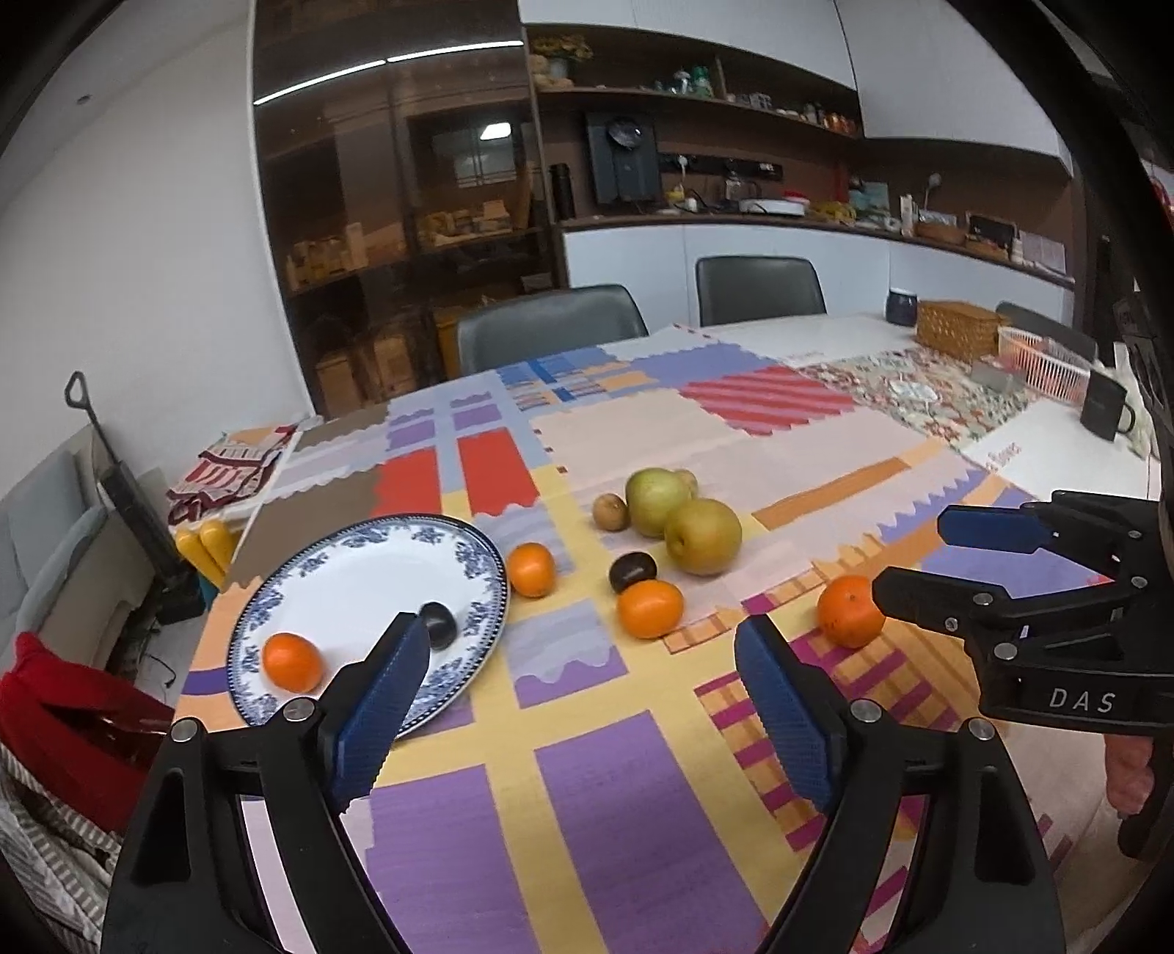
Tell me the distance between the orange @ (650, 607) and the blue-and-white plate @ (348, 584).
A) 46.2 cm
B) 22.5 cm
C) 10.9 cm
B
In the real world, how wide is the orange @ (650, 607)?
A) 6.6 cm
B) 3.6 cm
B
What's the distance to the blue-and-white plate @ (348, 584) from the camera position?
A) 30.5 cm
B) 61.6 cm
A
